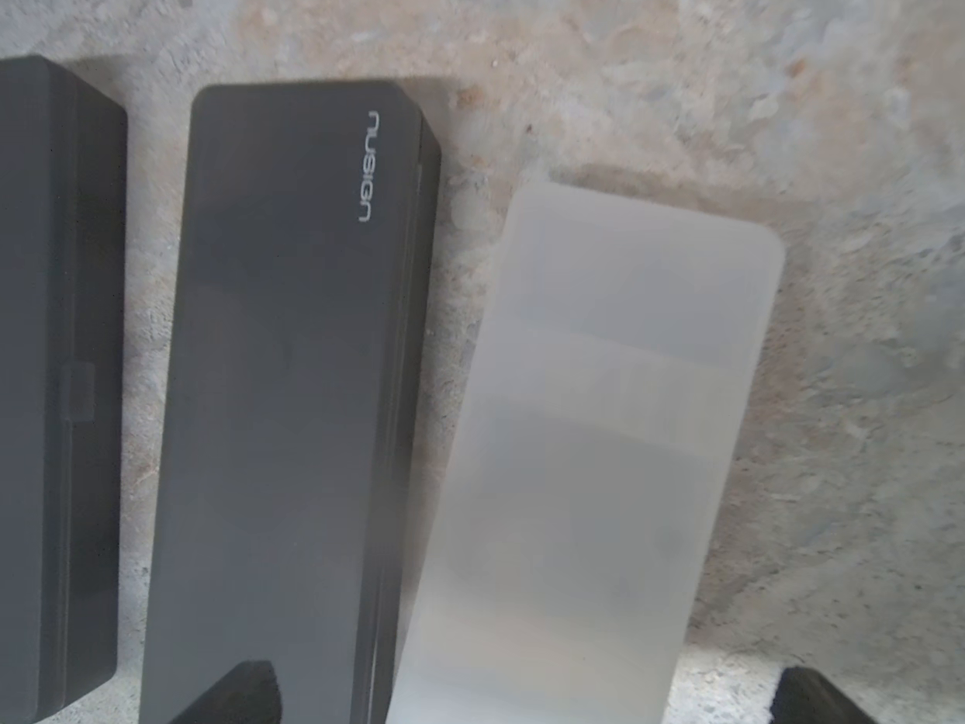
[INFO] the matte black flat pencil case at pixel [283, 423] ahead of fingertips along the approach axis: 66 mm
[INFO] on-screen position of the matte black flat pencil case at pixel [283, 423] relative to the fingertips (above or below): above
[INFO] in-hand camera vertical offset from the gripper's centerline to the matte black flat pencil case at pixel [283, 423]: up: 11 mm
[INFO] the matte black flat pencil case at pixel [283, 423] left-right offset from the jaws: left: 71 mm
